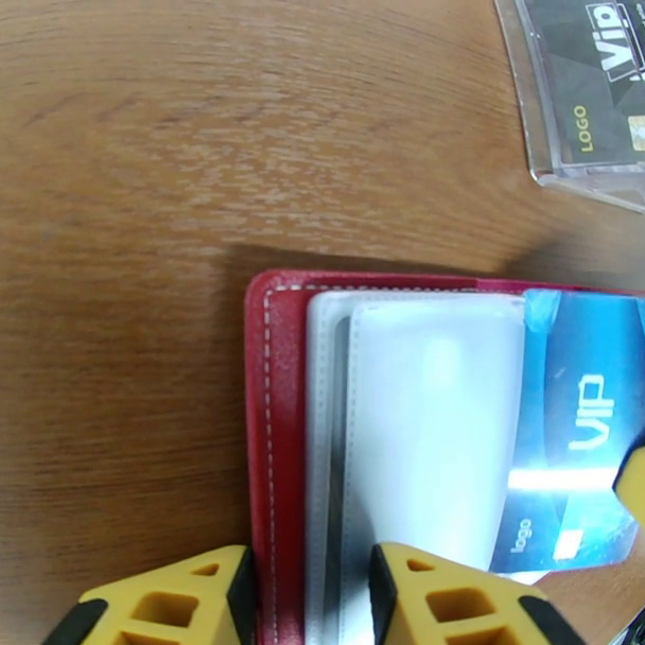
The scene depth at the blue credit card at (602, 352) is 9 cm.
The lateral shift required before the jaws line up with the blue credit card is 7 cm to the right.
The gripper's vertical error to the blue credit card, expressed in its own frame, is 4 cm up.
